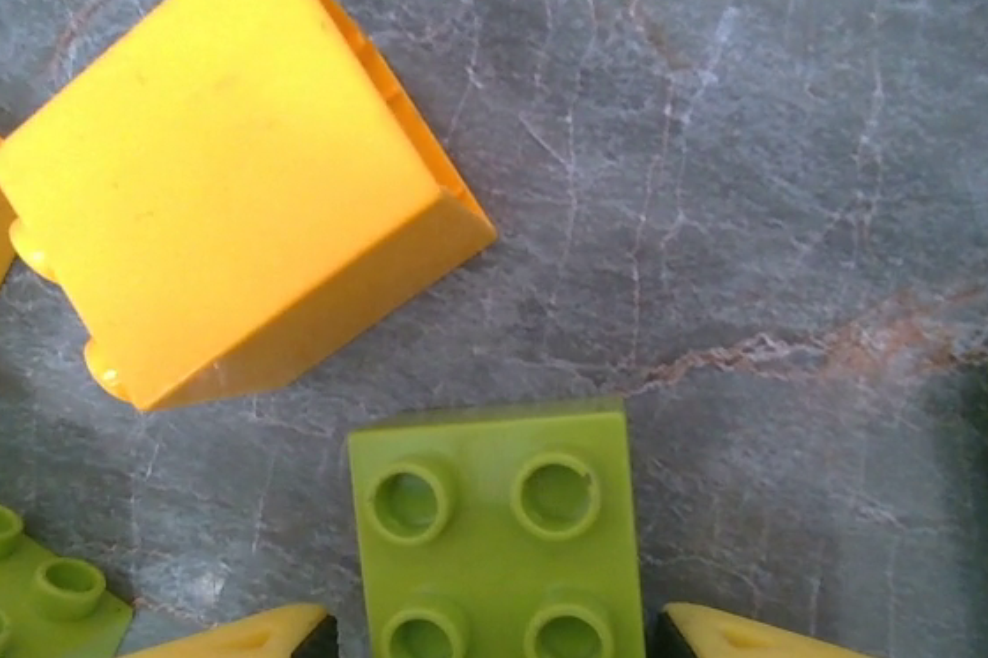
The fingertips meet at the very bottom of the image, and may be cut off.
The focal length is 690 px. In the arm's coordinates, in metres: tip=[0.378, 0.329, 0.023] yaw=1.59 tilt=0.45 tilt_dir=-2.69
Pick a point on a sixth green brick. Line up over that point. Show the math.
Sixth green brick: pixel (512, 560)
Spot straight below the gripper: (495, 636)
Gap right in the picture ≈ 0.005 m
Gap up in the picture ≈ 0.016 m
Picture right, in the arm's axes = (cos(yaw), sin(yaw)) = (cos(1.59), sin(1.59)) = (-0.019, 1.000)
Picture up, in the arm's axes = (-sin(yaw), cos(yaw)) = (-1.000, -0.019)
Move = gap right × picture right + gap up × picture up = 0.005 × (-0.019, 1.000) + 0.016 × (-1.000, -0.019) = (-0.016, 0.005) m
Target = tip + move = (0.378, 0.329) + (-0.016, 0.005) = (0.362, 0.334) m
Length of the move = √((-0.016)² + 0.005²) = 0.017 m
Lined up to begin with (within 0.02 m)? 0.017 < 0.02, so yes
